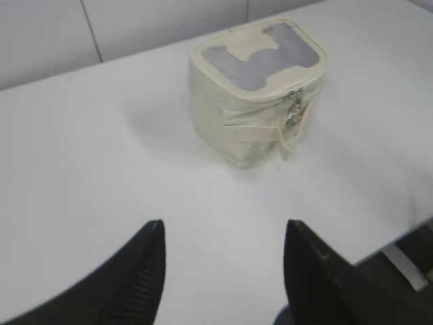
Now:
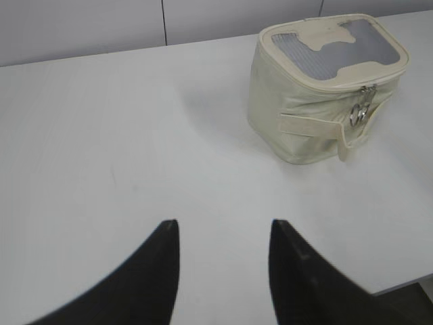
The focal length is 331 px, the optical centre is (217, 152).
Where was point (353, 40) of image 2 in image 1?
[276, 46]
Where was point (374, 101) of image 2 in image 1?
[304, 100]
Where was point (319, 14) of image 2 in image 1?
[247, 14]
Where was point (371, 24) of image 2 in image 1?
[290, 27]
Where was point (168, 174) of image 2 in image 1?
[124, 199]
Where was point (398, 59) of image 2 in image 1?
[318, 61]
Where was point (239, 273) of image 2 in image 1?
[206, 285]
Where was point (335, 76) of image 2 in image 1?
[264, 85]
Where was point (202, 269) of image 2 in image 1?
[171, 288]
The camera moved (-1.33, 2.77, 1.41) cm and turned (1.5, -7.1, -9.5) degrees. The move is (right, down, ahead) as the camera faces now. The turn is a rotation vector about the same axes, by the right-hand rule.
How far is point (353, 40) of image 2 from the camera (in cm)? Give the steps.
In image 1: (276, 46)
Lens distortion: small
Corrected for the turn = (276, 46) rotated by (-1.5, 7.1, 9.5) degrees = (335, 67)
Shift in y = 67 − 40 = 27 px
Pixels from centre = 67 − 152 = -85 px
Depth = (focal length × move down − pixels from centre × move ahead) / shift = (331 × 2.77 − (-85) × 1.41) / 27 = (916.87 − (-119.85)) / 27 = 1036.72 / 27 = 38.4 cm
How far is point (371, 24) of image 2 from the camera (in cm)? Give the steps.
In image 1: (290, 27)
Lens distortion: small
Corrected for the turn = (290, 27) rotated by (-1.5, 7.1, 9.5) degrees = (353, 50)
Shift in y = 50 − 24 = 26 px
Pixels from centre = 50 − 152 = -102 px
Depth = (focal length × move down − pixels from centre × move ahead) / shift = (331 × 2.77 − (-102) × 1.41) / 26 = (916.87 − (-143.82)) / 26 = 1060.69 / 26 = 40.8 cm
